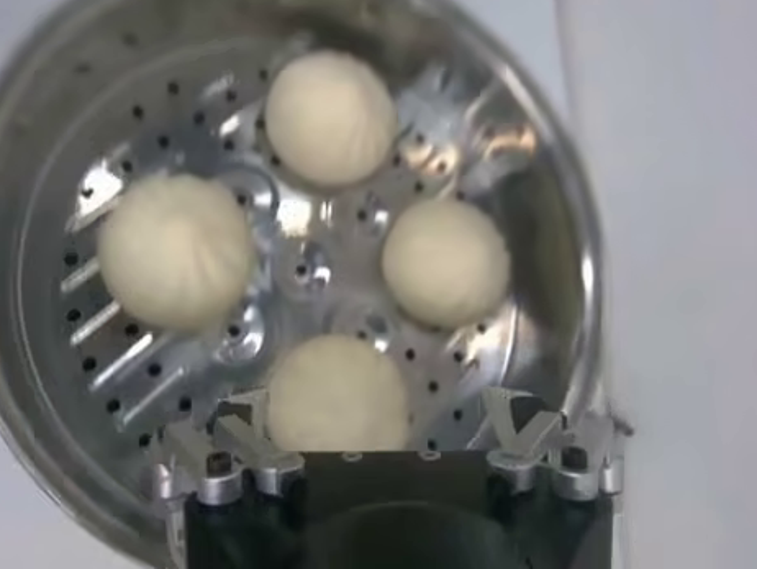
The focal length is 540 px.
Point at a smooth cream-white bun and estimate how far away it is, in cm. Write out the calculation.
Pixel: (176, 245)
Endpoints: (99, 253), (254, 253)
Apparent size = 254 - 99 = 155 px
Physical size ≈ 7.2 cm
Distance = focal length · physical size / apparent size = 540 · 7.2 / 155 = 25.1 cm
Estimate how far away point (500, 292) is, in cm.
31.0
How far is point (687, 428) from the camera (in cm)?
45.7
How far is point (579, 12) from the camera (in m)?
0.609
